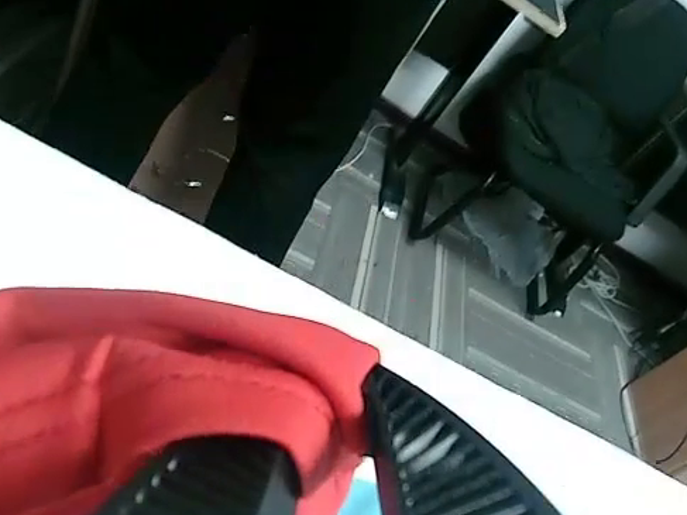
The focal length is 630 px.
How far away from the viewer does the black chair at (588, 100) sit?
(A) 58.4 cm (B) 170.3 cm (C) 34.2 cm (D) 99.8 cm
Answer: B
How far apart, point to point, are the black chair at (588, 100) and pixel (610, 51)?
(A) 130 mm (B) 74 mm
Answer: A
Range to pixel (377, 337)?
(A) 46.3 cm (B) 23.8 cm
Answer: A
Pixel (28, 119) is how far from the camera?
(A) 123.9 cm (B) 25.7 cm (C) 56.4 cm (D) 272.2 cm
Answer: A
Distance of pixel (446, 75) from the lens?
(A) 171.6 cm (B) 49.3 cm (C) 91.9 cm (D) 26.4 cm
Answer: A
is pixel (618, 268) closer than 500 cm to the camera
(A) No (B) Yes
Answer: B
